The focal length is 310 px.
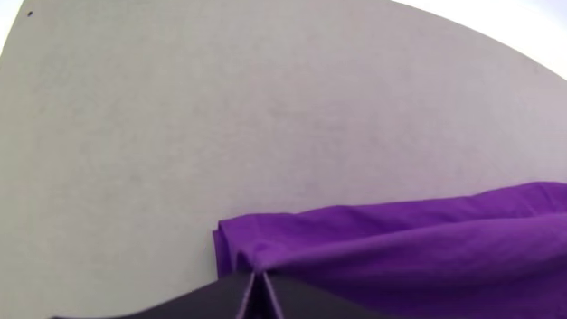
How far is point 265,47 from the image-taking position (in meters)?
0.234

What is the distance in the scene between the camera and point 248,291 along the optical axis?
0.248 ft

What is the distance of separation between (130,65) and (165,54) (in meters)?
0.029

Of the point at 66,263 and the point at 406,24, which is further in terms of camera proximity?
the point at 406,24

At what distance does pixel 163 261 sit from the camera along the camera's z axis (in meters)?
0.191

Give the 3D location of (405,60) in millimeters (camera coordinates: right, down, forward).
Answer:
(108, -89, 251)

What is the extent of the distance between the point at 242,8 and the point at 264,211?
16.7 cm

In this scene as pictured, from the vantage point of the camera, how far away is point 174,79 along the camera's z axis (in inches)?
8.64

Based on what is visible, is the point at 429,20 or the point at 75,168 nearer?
the point at 75,168

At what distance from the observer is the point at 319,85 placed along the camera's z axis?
0.765 ft

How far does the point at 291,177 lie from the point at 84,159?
0.154 metres

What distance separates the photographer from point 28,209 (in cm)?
18.3

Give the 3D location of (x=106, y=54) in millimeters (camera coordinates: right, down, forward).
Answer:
(-142, -91, 217)

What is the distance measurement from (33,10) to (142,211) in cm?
25.5

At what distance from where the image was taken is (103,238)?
188 mm

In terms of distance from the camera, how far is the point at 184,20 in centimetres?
23.1

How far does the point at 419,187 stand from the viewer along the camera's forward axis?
0.228 m

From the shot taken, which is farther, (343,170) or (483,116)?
(483,116)

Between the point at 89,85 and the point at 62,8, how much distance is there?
109 millimetres

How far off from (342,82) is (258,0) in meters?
0.102

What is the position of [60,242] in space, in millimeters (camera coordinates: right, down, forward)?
(-165, 58, 182)
